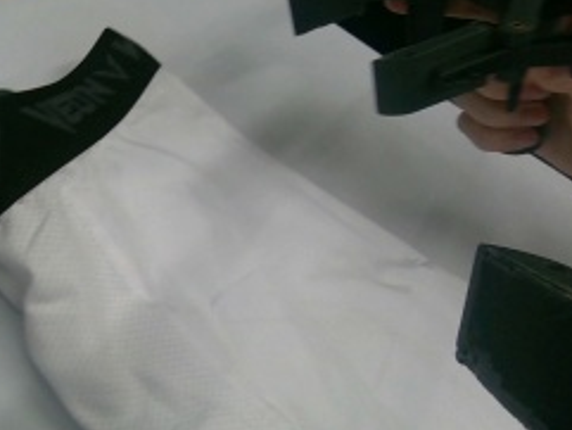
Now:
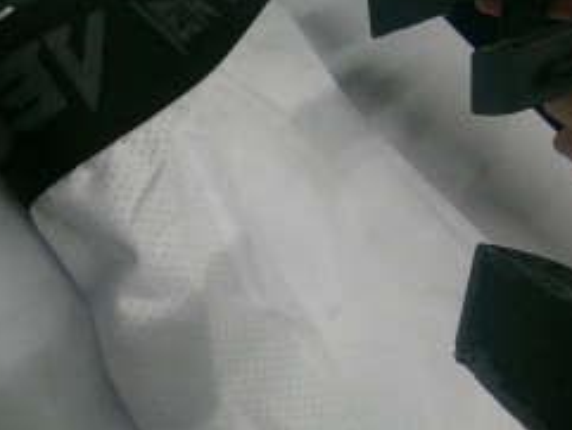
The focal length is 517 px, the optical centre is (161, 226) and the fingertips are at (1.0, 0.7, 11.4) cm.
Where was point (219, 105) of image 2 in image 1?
[109, 161]
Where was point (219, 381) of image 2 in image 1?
[112, 353]
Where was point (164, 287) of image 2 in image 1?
[56, 294]
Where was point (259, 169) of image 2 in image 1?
[149, 202]
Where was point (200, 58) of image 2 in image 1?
[89, 131]
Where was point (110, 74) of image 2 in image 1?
[5, 162]
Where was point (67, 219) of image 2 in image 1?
out of view
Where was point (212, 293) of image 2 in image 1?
[103, 295]
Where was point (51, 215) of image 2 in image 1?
out of view
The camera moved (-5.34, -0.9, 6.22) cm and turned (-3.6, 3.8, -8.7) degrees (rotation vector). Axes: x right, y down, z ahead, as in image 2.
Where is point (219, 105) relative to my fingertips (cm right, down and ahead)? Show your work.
Same point in image 1: (109, 161)
Lens distortion: small
Corrected for the turn = (109, 161) rotated by (3.6, -3.8, 8.7) degrees = (87, 117)
Shift in x = 87 − 219 = -132 px
Pixels from centre = 87 − 161 = -74 px
Depth = (focal length × move right − pixels from centre × move ahead) / shift = (517 × (-5.34) − (-74) × 6.22) / (-132) = (-2760.78 − (-460.28)) / (-132) = -2300.5 / (-132) = 17.4 cm
Right of the camera = (x − centre x) × depth / focal length = (219 − 161) × 17.4 / 517 = 2.0 cm
Down from the camera = (y − centre y) × depth / focal length = (105 − 226) × 17.4 / 517 = -4.1 cm
From the fingertips = (right, down, depth) − fingertips = (2.0, -4.1, 17.4) − (1.0, 0.7, 11.4) = (1.0, -4.8, 6.0) cm
Would the fingertips close on that exact spot? no
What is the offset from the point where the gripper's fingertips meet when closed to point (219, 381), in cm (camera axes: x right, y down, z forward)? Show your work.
Same point in image 1: (112, 353)
Lens distortion: small
Corrected for the turn = (112, 353) rotated by (3.6, -3.8, 8.7) degrees = (62, 309)
Shift in x = 62 − 219 = -157 px
Pixels from centre = 62 − 161 = -99 px
Depth = (focal length × move right − pixels from centre × move ahead) / shift = (517 × (-5.34) − (-99) × 6.22) / (-157) = (-2760.78 − (-615.78)) / (-157) = -2145 / (-157) = 13.7 cm
Right of the camera = (x − centre x) × depth / focal length = (219 − 161) × 13.7 / 517 = 1.5 cm
Down from the camera = (y − centre y) × depth / focal length = (381 − 226) × 13.7 / 517 = 4.1 cm
From the fingertips = (right, down, depth) − fingertips = (1.5, 4.1, 13.7) − (1.0, 0.7, 11.4) = (0.5, 3.4, 2.3) cm
Would the fingertips close on that exact spot? no
